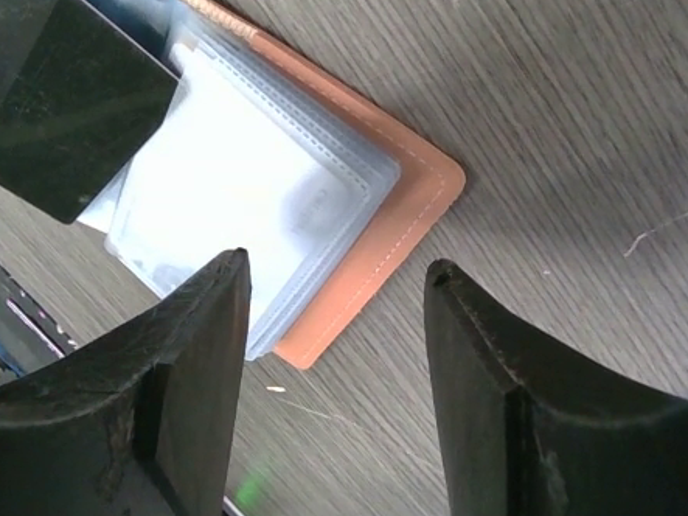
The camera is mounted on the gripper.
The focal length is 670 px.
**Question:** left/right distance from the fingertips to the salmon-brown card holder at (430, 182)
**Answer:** 2.2 cm to the right

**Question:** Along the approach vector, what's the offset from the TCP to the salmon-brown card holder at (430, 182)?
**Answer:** Approximately 1.6 cm

